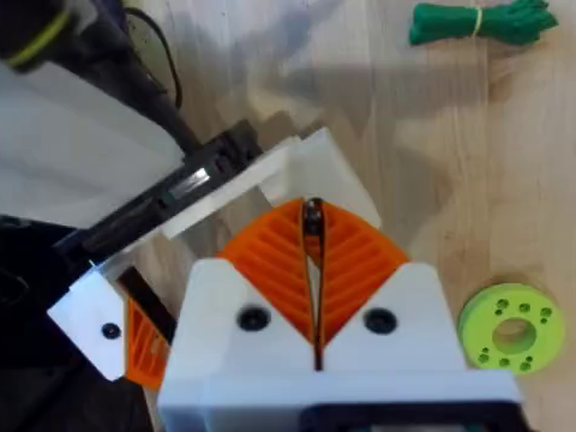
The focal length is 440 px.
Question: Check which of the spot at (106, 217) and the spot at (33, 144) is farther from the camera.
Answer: the spot at (106, 217)

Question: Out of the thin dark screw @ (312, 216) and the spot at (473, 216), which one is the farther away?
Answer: the spot at (473, 216)

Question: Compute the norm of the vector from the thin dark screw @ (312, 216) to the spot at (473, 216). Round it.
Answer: 24 cm

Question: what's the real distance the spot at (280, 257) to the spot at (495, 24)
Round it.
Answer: 26 cm

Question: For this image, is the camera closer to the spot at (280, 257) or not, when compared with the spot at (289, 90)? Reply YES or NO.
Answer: YES

